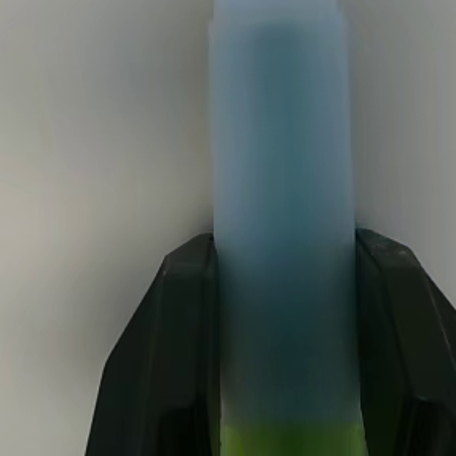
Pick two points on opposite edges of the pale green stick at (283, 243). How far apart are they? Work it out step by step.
Actual size ≈ 2.4 cm
Endpoints: (216, 247), (353, 240)
Size in the image = √((353 - 216)² + (247 - 240)²) = 137 px
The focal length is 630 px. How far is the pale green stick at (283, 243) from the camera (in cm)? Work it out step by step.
Depth = focal length · actual size / size in the image = 630 · 2.4 / 137 = 11.0 cm
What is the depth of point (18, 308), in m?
0.134
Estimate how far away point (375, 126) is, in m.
0.127
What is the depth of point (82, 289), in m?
0.133
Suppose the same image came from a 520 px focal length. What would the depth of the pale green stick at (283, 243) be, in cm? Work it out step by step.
Depth = focal length · actual size / size in the image = 520 · 2.4 / 137 = 9.1 cm
